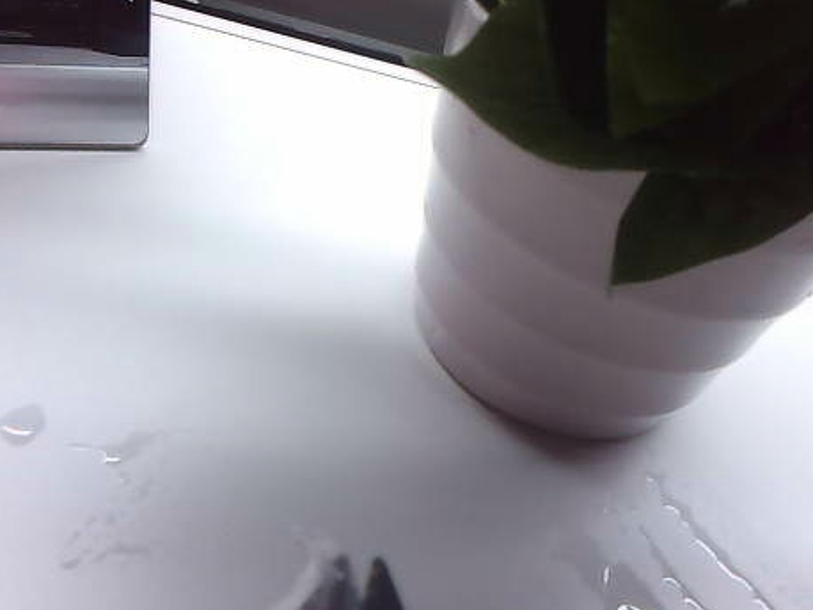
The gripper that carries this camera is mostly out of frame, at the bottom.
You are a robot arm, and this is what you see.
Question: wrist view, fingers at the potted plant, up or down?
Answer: up

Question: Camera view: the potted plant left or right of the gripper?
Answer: right

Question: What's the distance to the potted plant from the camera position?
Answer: 0.152 meters

